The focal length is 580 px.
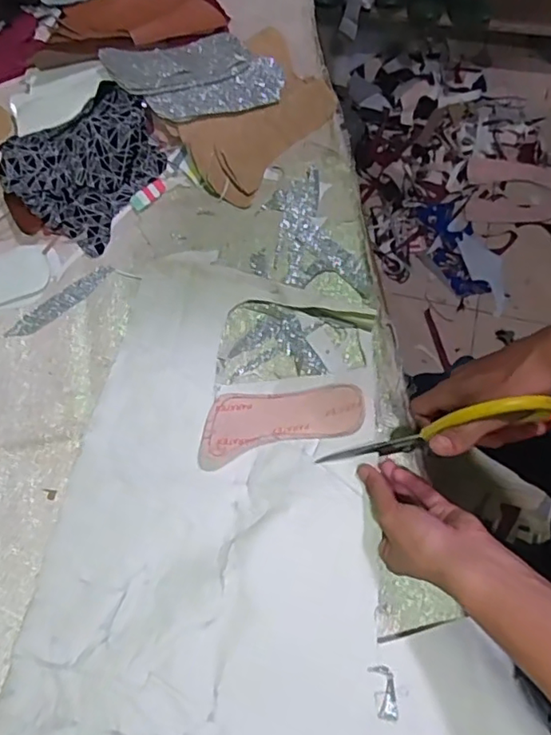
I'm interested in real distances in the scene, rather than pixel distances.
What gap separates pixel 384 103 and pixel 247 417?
4.216 feet

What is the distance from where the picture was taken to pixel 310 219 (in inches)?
25.97

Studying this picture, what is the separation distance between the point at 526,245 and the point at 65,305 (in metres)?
1.236

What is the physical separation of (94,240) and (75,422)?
0.209 meters

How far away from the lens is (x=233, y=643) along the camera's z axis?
0.548 meters

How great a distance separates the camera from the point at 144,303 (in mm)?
638

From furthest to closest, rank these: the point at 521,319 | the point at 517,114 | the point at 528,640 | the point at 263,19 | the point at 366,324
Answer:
the point at 517,114, the point at 521,319, the point at 263,19, the point at 366,324, the point at 528,640

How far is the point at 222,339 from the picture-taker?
2.060 feet

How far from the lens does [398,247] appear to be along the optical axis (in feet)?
4.846

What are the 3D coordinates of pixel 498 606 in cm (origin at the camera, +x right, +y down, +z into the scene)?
(15.4, 16.5, 41.8)

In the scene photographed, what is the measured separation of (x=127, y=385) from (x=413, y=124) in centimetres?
126.1

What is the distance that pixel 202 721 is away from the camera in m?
0.535

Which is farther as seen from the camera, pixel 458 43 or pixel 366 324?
pixel 458 43

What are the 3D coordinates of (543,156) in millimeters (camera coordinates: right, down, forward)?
(714, -563, 1533)

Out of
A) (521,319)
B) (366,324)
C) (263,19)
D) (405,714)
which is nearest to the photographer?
(405,714)

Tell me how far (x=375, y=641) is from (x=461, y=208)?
122.6 centimetres

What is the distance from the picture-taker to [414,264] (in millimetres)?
1460

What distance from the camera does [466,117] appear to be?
5.069 feet

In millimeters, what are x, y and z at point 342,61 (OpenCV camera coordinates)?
(195, -897, 1646)

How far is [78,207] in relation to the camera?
647 millimetres

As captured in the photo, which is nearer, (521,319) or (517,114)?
(521,319)

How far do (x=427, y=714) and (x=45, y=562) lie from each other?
1.236 ft

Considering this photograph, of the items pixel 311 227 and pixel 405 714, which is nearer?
pixel 405 714
